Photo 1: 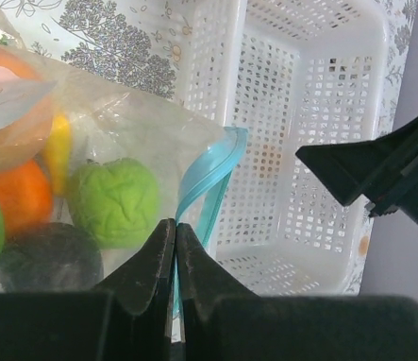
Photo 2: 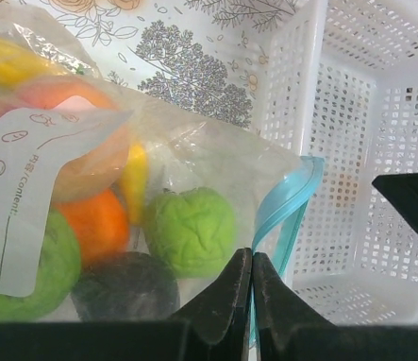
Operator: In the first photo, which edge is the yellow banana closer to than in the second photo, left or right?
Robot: left
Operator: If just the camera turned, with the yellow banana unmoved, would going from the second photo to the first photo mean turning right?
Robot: yes
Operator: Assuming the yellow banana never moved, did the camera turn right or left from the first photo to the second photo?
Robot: left
